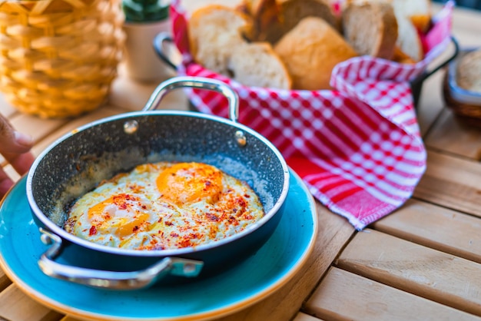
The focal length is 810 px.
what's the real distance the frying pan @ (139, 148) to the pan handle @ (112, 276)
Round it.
17cm.
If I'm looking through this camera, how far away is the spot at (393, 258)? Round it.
54cm.
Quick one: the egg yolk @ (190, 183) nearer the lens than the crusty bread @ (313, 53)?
Yes.
